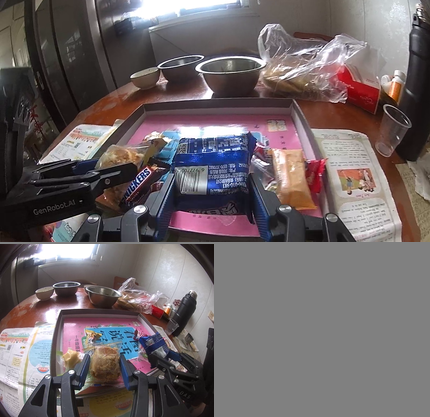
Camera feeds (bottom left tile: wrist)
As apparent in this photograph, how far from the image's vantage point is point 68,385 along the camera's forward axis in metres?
0.056

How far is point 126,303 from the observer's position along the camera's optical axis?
38.4cm

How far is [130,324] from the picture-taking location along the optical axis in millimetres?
290

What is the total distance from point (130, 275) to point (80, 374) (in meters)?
1.607

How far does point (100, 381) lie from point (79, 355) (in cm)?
5.8

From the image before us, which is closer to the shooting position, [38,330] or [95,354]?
[95,354]

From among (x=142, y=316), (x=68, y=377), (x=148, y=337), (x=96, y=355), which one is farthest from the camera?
(x=142, y=316)

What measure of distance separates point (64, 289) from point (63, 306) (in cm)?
11.5

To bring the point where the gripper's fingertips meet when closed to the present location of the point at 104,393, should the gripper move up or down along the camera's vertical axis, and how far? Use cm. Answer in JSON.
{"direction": "down", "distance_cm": 4.8}

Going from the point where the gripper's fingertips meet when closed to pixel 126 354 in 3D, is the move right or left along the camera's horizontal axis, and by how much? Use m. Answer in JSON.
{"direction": "right", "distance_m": 0.051}

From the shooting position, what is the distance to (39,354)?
0.140m

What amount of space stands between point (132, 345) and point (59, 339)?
7.27 inches

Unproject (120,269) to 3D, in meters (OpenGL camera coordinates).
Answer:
(0.252, 1.082, -1.010)

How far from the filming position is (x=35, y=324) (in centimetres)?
19.3

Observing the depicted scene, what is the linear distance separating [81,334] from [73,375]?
0.140 m

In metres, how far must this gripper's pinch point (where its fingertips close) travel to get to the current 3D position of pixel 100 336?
0.067

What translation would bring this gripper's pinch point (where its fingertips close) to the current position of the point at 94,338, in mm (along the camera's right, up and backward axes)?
(-22, 28, -36)

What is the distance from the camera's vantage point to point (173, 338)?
335mm

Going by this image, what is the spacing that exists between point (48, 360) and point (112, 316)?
24.0cm

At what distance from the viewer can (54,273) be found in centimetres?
74.6

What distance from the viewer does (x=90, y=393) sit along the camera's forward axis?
10.9cm

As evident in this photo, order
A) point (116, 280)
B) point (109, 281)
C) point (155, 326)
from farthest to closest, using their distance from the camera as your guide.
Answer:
point (109, 281)
point (116, 280)
point (155, 326)

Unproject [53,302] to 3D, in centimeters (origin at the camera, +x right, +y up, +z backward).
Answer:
(-25.0, 15.8, -31.8)

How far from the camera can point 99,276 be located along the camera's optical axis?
103.5cm

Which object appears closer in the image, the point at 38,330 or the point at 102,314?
the point at 38,330

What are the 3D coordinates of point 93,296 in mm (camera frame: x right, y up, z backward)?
(-49, 159, -311)

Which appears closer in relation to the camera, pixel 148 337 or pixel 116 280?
pixel 148 337
